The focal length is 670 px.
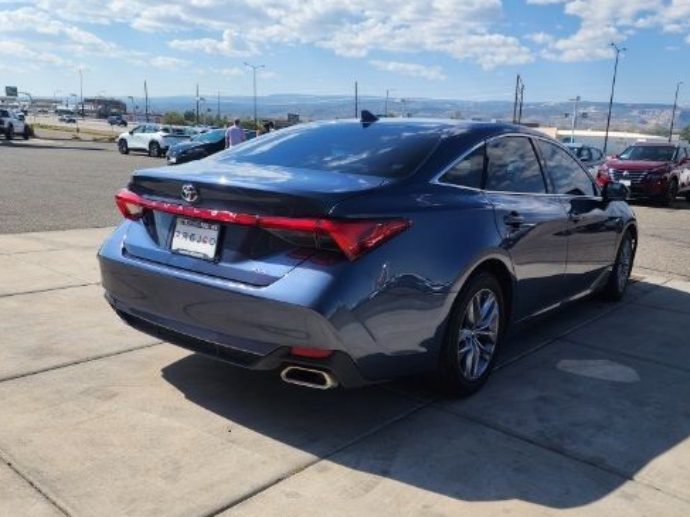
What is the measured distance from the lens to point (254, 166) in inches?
145

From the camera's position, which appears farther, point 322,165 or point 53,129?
point 53,129

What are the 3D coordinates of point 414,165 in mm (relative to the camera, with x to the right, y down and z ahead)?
(373, -501, 3593)

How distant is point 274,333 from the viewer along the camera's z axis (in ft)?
9.84

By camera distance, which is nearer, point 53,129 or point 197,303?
point 197,303

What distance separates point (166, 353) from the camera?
436cm

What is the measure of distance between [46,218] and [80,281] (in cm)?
421

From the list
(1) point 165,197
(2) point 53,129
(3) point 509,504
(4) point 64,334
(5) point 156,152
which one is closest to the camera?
(3) point 509,504

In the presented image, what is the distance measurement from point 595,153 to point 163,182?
18.2 m

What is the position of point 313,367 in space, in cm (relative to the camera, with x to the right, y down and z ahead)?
(-14, 49, 300)

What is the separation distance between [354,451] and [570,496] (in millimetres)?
995

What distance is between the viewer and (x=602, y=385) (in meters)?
4.10

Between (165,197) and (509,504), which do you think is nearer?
(509,504)

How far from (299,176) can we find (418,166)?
66 centimetres

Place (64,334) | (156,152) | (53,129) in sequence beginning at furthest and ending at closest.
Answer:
(53,129) → (156,152) → (64,334)

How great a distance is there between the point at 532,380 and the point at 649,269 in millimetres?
4712

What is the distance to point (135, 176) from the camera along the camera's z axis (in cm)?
372

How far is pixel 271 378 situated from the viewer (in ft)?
13.1

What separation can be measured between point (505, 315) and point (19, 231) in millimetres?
6739

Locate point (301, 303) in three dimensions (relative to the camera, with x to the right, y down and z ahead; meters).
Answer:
(-0.19, 0.19, 2.88)

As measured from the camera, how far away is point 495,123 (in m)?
4.36

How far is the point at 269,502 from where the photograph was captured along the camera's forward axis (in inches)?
107

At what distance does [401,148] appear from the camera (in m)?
3.81
